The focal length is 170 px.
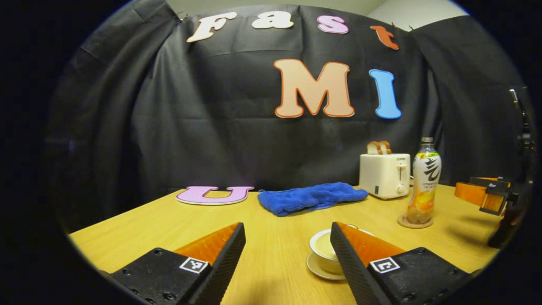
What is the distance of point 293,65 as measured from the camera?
2.381 ft

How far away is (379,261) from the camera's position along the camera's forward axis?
0.193 feet

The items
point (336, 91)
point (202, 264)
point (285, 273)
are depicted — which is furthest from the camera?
point (336, 91)

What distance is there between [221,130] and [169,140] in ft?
0.978

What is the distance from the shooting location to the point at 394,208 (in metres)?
0.385

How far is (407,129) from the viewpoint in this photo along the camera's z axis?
2.441 ft

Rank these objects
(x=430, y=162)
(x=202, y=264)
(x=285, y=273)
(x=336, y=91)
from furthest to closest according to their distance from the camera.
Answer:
(x=336, y=91), (x=430, y=162), (x=285, y=273), (x=202, y=264)

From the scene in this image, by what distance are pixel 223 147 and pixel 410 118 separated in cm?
110.9

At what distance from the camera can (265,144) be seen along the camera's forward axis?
0.795 metres

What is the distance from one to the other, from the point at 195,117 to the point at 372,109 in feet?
3.128

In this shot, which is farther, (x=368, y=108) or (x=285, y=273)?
(x=368, y=108)

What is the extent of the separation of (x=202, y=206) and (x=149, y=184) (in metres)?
0.444

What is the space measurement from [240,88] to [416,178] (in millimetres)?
833

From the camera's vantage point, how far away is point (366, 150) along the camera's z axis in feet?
2.516

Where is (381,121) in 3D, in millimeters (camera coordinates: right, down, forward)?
(607, -199, 766)

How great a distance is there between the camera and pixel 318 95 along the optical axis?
0.735 metres

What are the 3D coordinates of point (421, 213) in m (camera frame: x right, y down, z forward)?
(0.322, 0.157, 0.230)

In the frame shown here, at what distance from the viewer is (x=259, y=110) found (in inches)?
30.58

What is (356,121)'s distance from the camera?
0.761 m

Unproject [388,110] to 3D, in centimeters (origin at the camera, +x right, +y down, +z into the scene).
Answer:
(66.2, -27.7, 75.1)

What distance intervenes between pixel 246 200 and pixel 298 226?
0.289m

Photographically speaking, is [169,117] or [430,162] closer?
[430,162]
